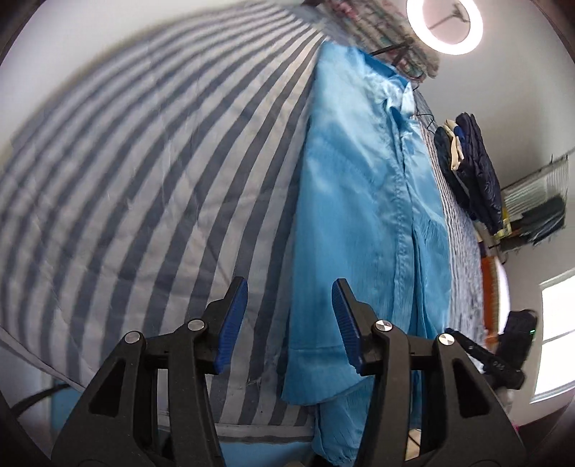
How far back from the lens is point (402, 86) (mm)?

459 mm

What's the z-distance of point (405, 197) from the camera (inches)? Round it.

9 in

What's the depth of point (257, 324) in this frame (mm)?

126 mm

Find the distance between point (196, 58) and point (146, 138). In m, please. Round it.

0.12 m

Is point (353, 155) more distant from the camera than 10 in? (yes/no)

no

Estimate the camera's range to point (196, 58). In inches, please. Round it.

6 in

